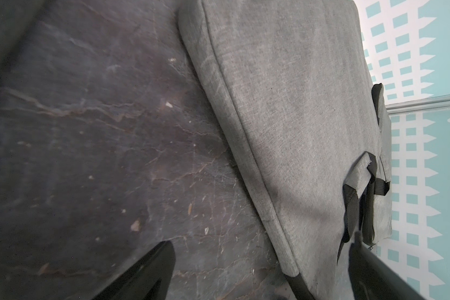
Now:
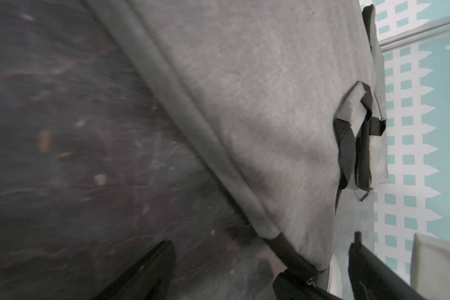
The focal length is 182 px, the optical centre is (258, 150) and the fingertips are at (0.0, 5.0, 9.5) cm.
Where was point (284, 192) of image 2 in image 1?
[305, 243]
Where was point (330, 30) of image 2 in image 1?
[345, 118]
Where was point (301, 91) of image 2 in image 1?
[322, 168]
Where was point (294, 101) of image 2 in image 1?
[317, 176]
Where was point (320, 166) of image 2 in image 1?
[329, 223]
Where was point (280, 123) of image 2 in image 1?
[308, 194]
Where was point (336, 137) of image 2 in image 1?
[344, 200]
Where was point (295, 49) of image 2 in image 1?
[321, 140]
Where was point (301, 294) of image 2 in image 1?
out of view
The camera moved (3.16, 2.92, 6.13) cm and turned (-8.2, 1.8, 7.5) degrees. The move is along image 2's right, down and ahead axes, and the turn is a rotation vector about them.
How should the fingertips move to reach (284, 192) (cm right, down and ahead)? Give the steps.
Same point in image 1: (305, 243)
Lens distortion: small
With the camera's turn undone = (305, 243) rotated by (8.2, -1.8, -7.5) degrees = (306, 206)
Shift in x = 306 - 284 = 22 px
Pixels from centre = 306 - 258 = 48 px
Depth = (focal length * move right - pixels from centre * move ahead) / shift = (182 * 3.16 - 48 * 6.13) / 22 = (575.12 - 294.24) / 22 = 280.88 / 22 = 12.8 cm
Right of the camera ~ 1.9 cm
Down from the camera ~ 2.8 cm
From the fingertips = (right, down, depth) - fingertips = (1.9, 2.8, 12.8) - (0.0, 5.0, 9.5) = (1.9, -2.2, 3.3) cm
Between the fingers? no
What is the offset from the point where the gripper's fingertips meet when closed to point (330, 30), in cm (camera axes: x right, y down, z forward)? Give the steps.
Same point in image 1: (345, 118)
Lens distortion: small, but non-square pixels can throw off triangulation
Depth by eye ~ 19.2 cm
Right of the camera ~ 7.6 cm
Down from the camera ~ -11.8 cm
From the fingertips = (right, down, depth) - fingertips = (7.6, -11.8, 19.2) - (0.0, 5.0, 9.5) = (7.6, -16.8, 9.7) cm
Between the fingers? no
